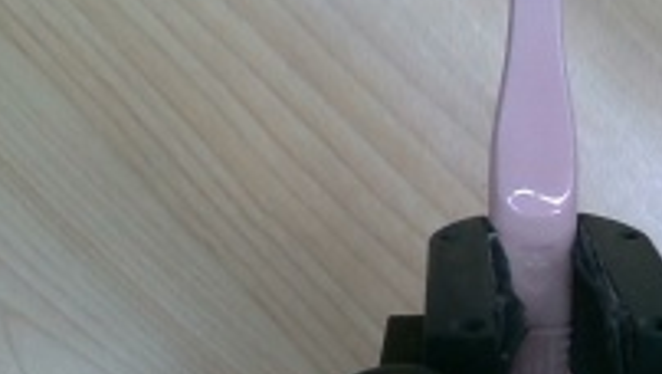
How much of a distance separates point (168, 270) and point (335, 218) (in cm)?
5.2

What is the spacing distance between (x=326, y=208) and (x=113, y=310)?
0.228 ft

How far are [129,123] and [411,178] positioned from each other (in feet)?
0.29

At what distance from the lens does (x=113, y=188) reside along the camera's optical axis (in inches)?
8.93

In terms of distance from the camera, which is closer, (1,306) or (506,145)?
(506,145)

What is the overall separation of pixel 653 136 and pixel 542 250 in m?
0.11

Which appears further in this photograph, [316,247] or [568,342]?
[316,247]

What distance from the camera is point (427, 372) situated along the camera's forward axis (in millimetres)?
73

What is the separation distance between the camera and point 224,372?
209 millimetres

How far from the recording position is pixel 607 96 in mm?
192

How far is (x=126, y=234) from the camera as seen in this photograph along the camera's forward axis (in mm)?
224

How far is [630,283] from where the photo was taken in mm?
79

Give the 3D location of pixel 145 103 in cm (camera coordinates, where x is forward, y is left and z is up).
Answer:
(22.9, 5.3, 2.4)

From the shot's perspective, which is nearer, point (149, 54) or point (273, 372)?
point (273, 372)

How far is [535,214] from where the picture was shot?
0.09 m

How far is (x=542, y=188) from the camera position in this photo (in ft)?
0.31

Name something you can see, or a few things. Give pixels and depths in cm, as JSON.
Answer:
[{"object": "pink toothbrush handle", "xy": [532, 155], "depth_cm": 9.4}]

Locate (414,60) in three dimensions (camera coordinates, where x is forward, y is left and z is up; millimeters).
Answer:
(208, -25, 36)
